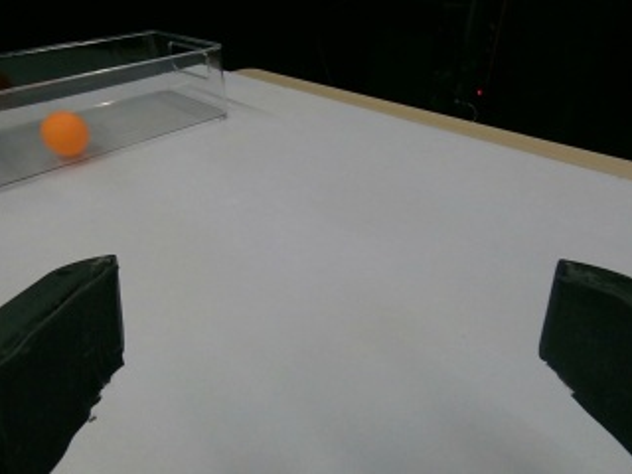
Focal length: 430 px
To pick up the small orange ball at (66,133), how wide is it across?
About 4.0 cm.
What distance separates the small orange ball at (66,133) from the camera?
About 38.3 cm.
